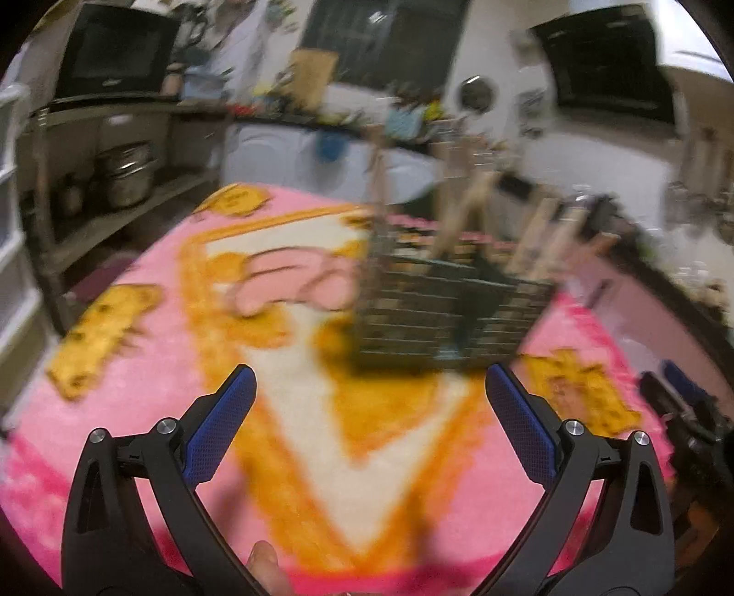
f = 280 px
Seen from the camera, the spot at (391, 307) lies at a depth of 199 millimetres.
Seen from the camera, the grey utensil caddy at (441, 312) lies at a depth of 209 millimetres.
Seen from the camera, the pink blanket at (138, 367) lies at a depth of 161 millimetres.
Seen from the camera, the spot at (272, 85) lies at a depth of 1512 millimetres.
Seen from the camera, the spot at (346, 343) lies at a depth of 254 millimetres.
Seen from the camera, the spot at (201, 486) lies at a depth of 114 millimetres.
